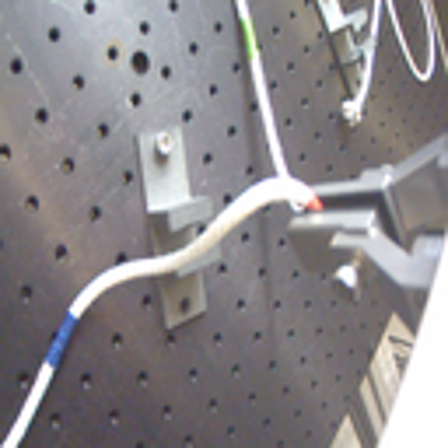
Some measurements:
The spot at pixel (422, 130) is 0.0 centimetres above the work surface.
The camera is 19.1 centimetres above the work surface.
